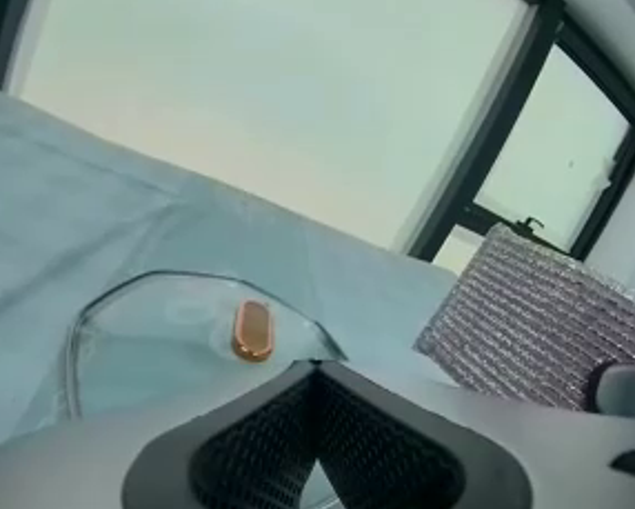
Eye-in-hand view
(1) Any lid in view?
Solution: Yes
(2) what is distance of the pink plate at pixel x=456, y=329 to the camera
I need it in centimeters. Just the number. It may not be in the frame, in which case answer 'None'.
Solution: None
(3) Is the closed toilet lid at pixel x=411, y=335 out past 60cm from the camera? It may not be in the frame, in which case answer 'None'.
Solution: None
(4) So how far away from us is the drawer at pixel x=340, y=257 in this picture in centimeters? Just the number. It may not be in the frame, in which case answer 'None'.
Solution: None
